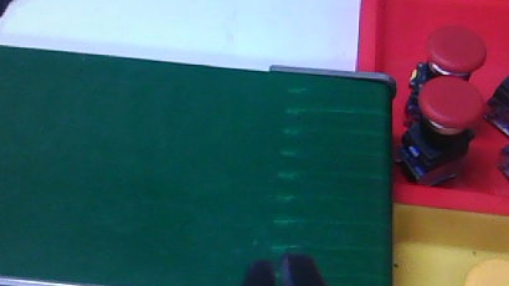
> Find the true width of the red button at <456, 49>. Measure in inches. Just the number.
1.4
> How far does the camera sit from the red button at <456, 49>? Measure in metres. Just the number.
0.382
